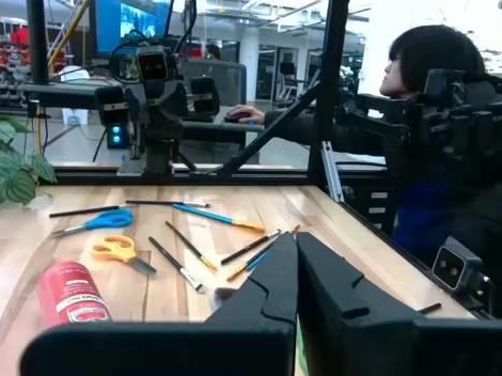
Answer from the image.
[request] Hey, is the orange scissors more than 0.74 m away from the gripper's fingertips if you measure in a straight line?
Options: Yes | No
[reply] No
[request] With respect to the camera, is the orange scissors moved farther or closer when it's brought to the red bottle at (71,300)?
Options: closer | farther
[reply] closer
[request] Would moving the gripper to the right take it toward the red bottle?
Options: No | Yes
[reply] No
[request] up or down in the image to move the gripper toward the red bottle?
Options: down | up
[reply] down
